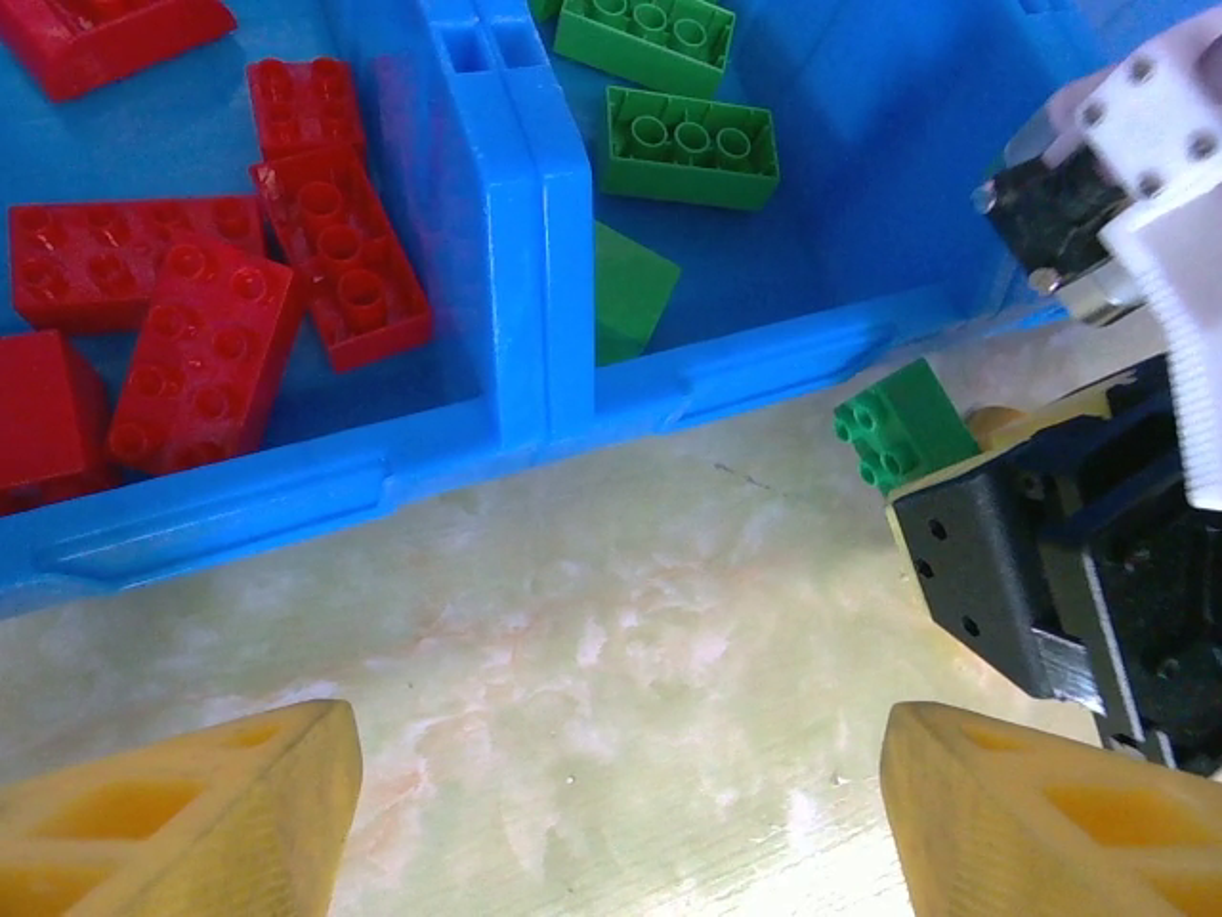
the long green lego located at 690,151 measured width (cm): 4
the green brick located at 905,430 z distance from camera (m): 0.23
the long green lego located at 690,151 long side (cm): 6
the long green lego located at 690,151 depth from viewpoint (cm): 27
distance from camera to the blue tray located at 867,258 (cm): 26
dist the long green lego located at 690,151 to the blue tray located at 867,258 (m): 0.07
